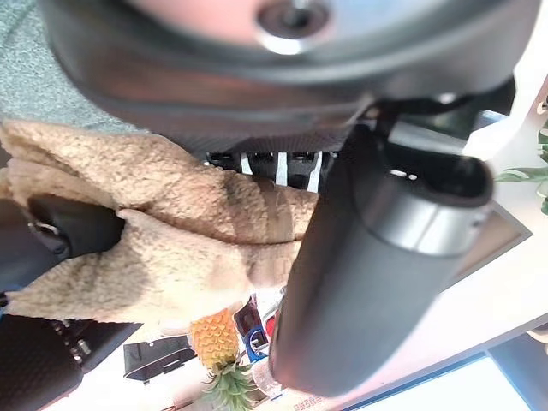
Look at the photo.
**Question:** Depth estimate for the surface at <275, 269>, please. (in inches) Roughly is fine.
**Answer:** 5 inches

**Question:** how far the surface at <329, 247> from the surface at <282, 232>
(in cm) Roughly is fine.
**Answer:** 6 centimetres

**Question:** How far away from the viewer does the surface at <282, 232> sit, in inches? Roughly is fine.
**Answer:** 5 inches

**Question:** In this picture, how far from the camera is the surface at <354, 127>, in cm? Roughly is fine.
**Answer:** 6 centimetres

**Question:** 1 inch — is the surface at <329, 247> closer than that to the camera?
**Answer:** no

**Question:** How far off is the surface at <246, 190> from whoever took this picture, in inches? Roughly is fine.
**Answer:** 5 inches

